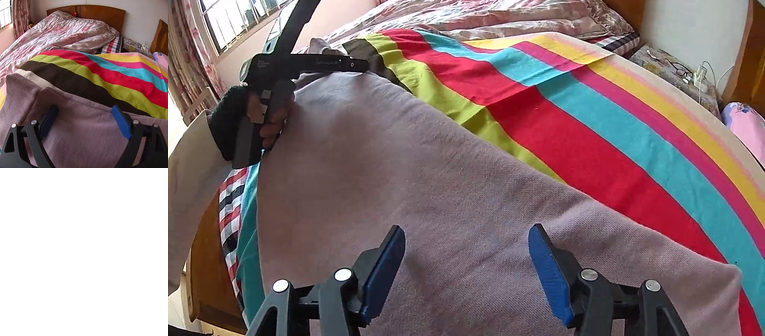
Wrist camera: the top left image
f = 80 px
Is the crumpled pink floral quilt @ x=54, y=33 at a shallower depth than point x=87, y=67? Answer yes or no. no
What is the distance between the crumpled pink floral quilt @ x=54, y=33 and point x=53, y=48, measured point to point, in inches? 25.1 in
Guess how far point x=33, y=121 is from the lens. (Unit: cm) 6.7 cm
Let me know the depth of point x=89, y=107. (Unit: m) 0.105 m
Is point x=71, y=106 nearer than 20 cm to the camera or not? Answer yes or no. yes
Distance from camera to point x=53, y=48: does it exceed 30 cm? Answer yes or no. yes
